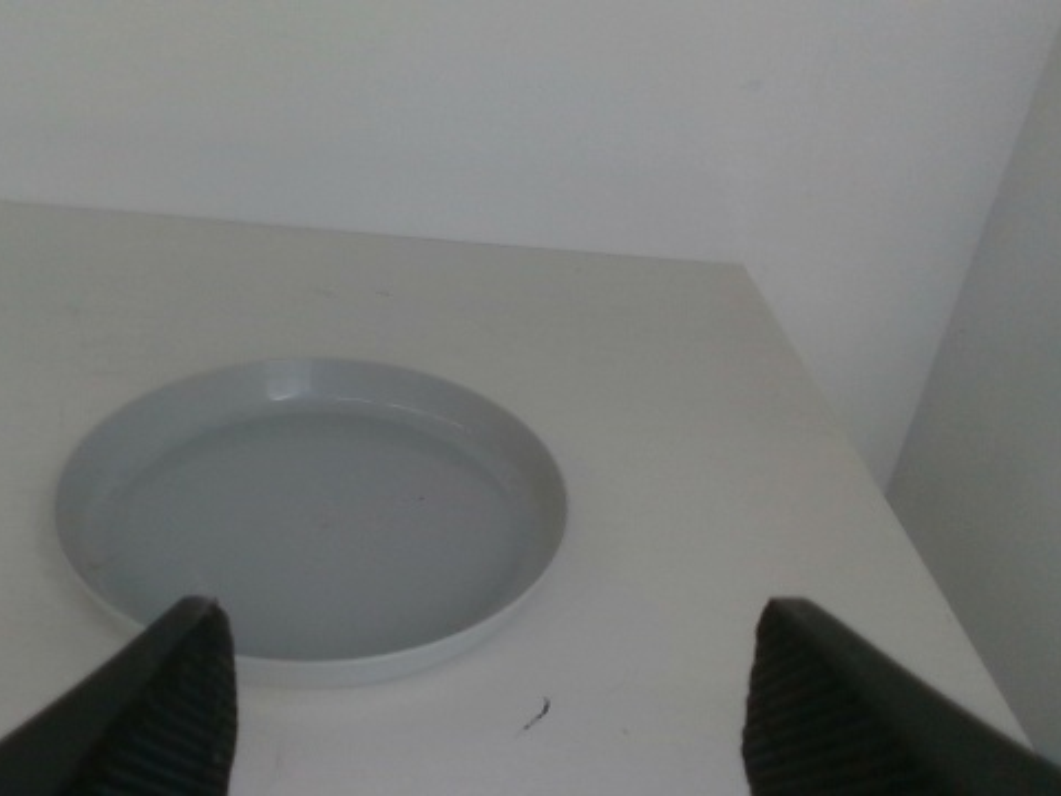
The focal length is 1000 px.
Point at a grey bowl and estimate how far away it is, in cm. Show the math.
Pixel: (312, 509)
Edges: (66, 462), (550, 556)
Size in the image = sqrt((550 - 66)**2 + (556 - 462)**2) = 493 px
True size ~ 18.7 cm
Depth = focal length * true size / size in the image = 1000 * 18.7 / 493 = 37.9 cm
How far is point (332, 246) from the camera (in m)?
0.623
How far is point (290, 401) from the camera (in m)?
0.453
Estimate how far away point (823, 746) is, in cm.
9.9
